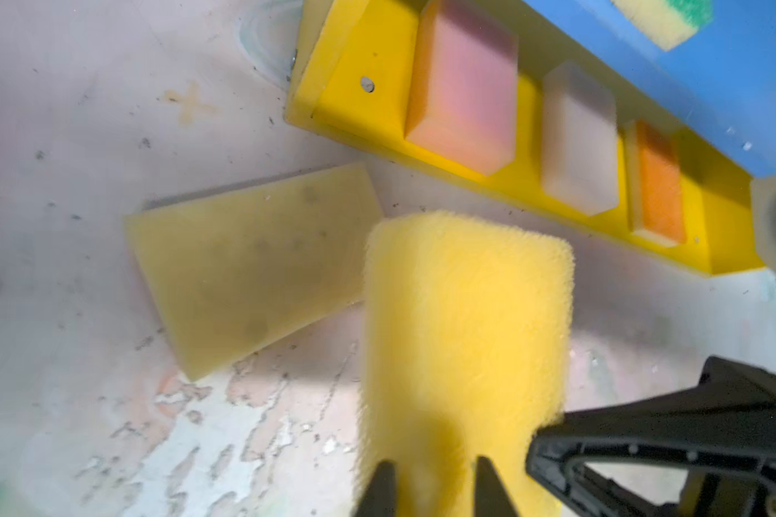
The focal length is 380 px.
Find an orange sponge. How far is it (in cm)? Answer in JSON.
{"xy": [656, 202], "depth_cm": 37.4}
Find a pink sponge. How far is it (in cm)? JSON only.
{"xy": [462, 102], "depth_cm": 23.9}
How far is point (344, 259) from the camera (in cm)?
20.1
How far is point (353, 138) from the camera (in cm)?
23.1
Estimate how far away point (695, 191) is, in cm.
47.1
